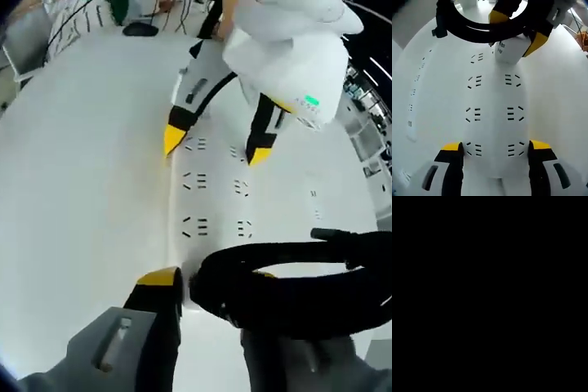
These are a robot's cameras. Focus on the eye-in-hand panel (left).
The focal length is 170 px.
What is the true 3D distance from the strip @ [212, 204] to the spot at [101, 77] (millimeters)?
289
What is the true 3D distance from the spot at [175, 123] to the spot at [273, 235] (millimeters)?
185
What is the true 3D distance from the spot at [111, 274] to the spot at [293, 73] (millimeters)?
200
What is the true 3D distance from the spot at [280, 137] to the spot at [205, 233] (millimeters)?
258
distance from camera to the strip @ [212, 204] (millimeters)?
169
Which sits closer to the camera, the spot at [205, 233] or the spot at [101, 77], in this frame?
spot at [205, 233]
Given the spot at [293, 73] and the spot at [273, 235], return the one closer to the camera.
spot at [293, 73]
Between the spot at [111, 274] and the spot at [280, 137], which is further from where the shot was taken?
spot at [280, 137]
